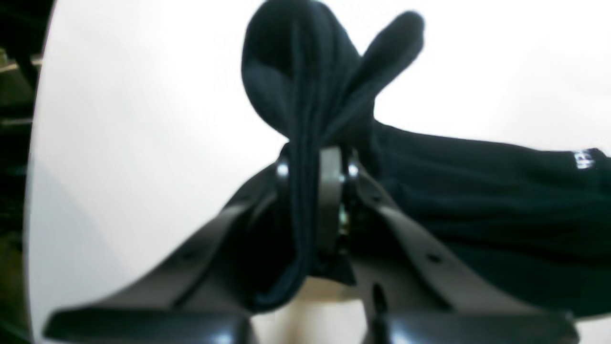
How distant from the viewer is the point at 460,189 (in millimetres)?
210

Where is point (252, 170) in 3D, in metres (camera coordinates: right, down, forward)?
(-0.056, -0.004, 0.249)

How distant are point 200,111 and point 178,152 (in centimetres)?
4.6

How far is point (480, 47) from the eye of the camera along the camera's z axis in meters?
0.25

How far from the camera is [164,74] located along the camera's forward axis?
0.27 metres

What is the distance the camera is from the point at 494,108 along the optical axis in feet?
0.79

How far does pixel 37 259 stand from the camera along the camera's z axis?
25.3 centimetres

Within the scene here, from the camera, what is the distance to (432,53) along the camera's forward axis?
0.25 metres

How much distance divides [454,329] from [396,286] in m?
0.03

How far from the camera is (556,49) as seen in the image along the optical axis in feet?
0.80

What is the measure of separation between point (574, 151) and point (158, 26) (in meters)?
0.42

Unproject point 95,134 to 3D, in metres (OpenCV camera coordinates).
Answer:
(-0.221, -0.041, 0.264)

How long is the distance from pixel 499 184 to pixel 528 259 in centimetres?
6.2

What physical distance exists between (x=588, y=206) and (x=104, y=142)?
1.433 feet

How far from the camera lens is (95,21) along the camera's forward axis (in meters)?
0.28

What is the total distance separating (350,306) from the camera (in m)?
0.23

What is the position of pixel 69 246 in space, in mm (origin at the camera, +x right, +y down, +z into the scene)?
(-238, 71, 252)

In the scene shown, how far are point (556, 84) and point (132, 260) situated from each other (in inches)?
17.08
